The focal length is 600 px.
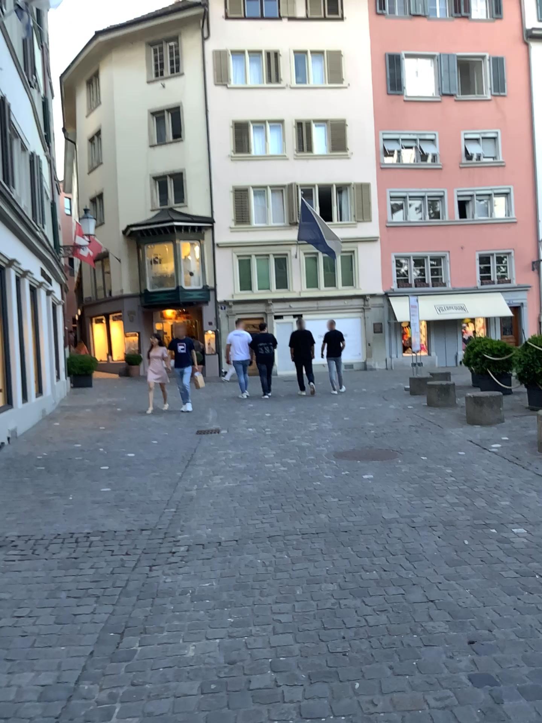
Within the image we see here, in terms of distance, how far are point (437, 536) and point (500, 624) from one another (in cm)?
112

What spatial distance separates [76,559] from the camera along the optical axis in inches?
146

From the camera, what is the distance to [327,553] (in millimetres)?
3541

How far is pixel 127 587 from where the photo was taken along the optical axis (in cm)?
324

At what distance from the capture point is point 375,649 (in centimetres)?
244

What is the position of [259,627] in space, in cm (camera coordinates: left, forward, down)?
(5, 269, 122)

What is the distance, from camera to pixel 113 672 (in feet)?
7.95

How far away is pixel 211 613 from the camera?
2.87m

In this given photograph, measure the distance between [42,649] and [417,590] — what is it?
1.76m

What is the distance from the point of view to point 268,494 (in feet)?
16.1

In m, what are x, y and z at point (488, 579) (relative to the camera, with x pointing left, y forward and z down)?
(-1.11, 3.06, 1.15)

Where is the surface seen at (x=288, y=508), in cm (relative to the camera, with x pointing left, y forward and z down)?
(-14, 450, 116)

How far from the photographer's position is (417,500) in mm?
4480

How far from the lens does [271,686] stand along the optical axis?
7.36 ft
